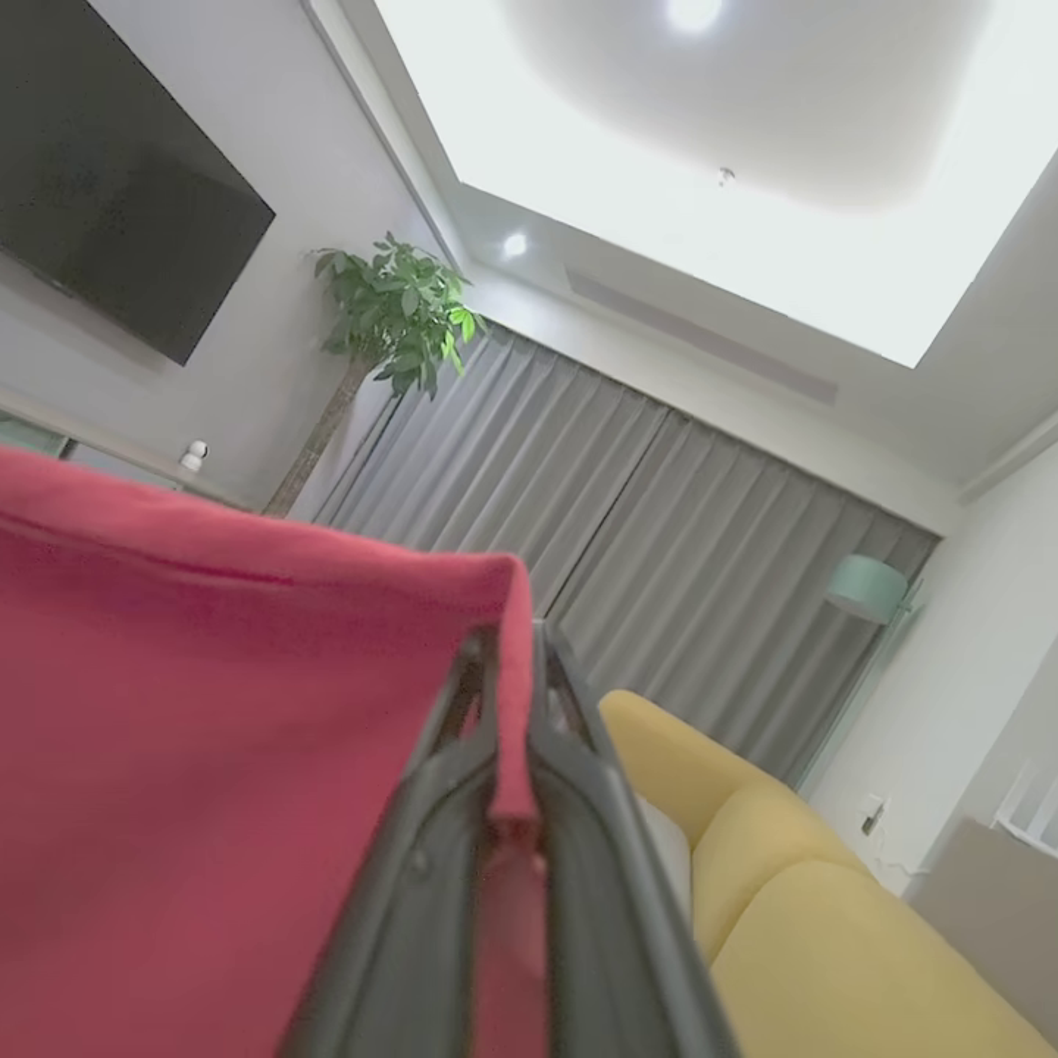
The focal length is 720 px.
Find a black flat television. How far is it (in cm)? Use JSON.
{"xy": [65, 234], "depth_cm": 220.3}
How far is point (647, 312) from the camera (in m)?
3.86
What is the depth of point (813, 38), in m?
1.90
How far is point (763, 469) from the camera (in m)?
3.81
